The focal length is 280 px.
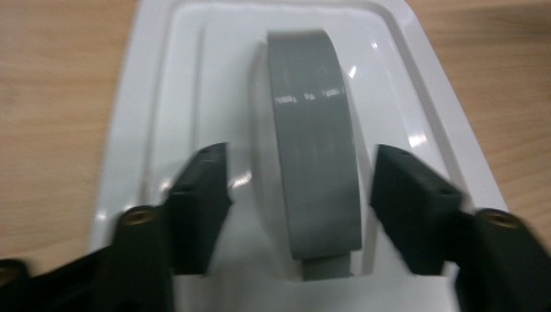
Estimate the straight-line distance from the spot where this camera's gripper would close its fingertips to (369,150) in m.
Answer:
0.049

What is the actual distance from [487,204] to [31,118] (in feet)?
0.721

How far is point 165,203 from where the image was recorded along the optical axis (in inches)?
2.77

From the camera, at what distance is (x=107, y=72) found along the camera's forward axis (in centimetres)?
14.5

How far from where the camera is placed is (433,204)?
6.8 centimetres

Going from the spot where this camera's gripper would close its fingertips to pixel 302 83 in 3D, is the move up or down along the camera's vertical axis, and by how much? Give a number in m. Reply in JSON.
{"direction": "up", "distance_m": 0.032}

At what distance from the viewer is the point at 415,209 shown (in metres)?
0.074

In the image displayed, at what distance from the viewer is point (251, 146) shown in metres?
0.136

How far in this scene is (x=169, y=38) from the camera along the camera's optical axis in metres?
0.161

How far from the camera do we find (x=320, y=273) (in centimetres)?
11.3

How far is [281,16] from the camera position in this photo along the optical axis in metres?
0.179

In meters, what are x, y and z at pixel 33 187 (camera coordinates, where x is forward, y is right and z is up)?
(0.115, -0.099, -0.013)

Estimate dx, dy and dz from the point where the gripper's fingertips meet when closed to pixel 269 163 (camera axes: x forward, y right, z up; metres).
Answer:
(0.020, -0.013, 0.003)

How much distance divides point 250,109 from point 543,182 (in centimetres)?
15.7

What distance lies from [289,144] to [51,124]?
0.372 feet

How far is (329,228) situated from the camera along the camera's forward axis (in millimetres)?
97

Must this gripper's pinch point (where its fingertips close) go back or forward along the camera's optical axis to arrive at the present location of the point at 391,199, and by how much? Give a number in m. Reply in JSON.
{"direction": "back", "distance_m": 0.027}

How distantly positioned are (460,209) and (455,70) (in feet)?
0.473

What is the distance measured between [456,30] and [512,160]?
0.100 m

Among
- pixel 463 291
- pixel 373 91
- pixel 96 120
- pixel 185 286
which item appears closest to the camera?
pixel 463 291

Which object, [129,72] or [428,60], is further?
[428,60]

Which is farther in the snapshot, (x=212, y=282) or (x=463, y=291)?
(x=212, y=282)

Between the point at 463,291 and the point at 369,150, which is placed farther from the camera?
the point at 369,150

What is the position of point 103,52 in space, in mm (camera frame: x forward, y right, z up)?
(150, -92, 55)

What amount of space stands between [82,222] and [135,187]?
0.92 inches

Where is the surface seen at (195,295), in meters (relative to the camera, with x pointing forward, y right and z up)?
(0.105, -0.029, -0.053)

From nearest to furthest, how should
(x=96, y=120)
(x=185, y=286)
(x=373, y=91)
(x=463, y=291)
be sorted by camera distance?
(x=463, y=291) < (x=185, y=286) < (x=96, y=120) < (x=373, y=91)
